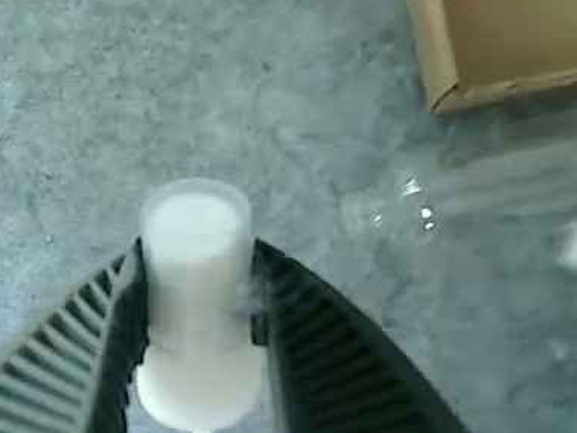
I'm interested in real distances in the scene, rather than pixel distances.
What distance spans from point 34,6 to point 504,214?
217 millimetres

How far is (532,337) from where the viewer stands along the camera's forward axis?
27.7cm

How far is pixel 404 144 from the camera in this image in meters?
0.279

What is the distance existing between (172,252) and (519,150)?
19.2cm

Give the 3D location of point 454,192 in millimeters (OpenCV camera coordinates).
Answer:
(65, -9, 278)

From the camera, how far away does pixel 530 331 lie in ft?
0.908

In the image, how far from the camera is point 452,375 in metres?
0.279

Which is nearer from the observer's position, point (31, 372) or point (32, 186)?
point (31, 372)

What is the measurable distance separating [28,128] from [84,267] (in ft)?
0.218

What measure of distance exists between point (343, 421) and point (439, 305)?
19.4 cm

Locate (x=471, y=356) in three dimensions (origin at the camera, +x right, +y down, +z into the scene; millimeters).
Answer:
(71, 54, 278)

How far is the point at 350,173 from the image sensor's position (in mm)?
281

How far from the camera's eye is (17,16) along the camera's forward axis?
29.5 centimetres

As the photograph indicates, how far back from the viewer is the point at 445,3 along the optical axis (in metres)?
0.276

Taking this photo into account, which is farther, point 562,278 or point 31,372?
point 562,278

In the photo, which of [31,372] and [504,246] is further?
[504,246]

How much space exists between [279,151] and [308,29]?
0.052 m

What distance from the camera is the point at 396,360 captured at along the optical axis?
103 mm

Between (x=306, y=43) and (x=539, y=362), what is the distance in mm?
155

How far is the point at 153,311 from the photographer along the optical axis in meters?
0.128

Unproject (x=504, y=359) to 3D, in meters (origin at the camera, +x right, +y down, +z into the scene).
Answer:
(0.083, 0.055, 0.277)
